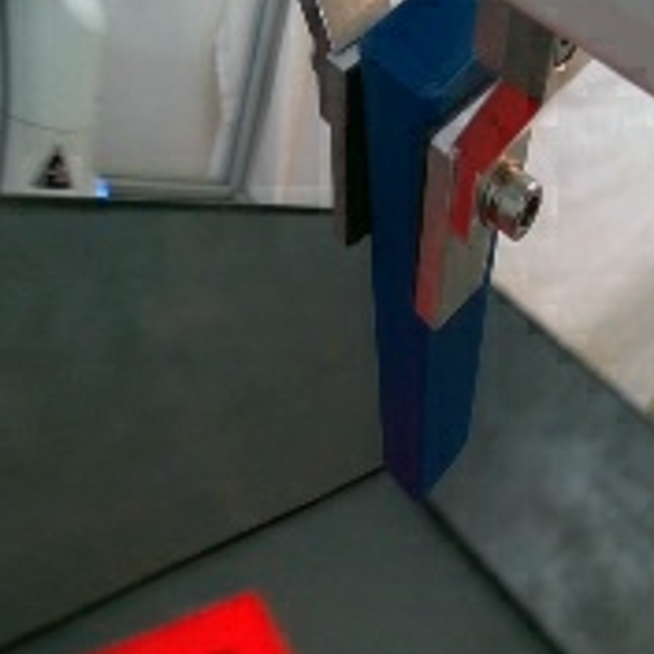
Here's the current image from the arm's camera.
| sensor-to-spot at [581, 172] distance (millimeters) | 746 |
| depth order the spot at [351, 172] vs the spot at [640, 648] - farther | spot at [640, 648] |
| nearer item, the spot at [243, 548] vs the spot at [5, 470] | spot at [5, 470] |
